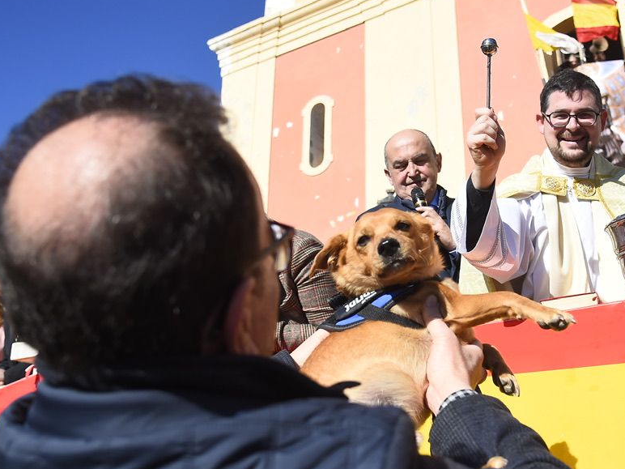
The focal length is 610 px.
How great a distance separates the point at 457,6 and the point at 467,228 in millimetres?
8959

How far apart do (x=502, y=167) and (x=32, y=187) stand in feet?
30.0

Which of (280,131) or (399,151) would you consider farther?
(280,131)

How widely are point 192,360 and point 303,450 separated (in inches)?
7.5

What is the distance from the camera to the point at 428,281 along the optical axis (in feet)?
9.07

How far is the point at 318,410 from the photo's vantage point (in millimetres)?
808

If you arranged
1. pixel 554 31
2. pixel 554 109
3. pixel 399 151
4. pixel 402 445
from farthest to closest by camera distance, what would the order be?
pixel 554 31 → pixel 399 151 → pixel 554 109 → pixel 402 445

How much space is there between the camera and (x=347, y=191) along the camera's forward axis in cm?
1107

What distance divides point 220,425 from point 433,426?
620 mm

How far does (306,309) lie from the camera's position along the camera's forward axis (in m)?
3.15

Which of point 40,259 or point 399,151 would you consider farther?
point 399,151

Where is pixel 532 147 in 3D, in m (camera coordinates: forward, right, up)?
(9.01, 3.34, 1.32)

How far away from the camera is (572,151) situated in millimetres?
3407

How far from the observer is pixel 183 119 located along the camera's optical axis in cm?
90

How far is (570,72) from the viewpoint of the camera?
3.23 meters

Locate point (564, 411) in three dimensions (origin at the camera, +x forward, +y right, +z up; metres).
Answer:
(2.19, 0.94, -0.66)

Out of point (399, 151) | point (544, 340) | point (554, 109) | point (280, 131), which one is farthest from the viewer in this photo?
point (280, 131)

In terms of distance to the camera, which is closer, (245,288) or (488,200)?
(245,288)

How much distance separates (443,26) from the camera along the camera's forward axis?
10.7 metres

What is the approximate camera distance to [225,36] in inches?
550

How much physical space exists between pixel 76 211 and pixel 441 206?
3.29 m

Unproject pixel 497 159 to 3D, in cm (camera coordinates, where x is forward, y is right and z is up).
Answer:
(258, 80, 33)

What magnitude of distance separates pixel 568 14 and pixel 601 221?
23.5 feet
